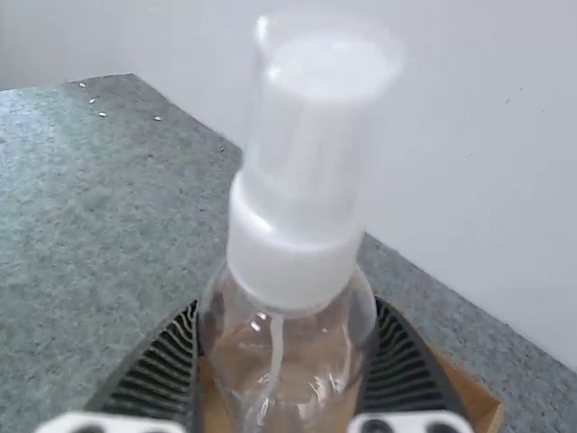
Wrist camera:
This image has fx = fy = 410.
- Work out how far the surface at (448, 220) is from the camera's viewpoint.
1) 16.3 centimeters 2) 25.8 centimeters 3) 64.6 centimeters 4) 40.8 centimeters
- 4)
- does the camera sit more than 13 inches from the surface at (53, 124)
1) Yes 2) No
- 1)
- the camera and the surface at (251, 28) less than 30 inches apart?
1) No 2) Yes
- 2)
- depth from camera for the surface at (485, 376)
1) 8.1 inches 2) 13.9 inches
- 2)
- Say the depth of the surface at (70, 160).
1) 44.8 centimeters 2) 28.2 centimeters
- 1)
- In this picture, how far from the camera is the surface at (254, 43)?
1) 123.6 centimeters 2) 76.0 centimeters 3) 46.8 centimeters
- 3)
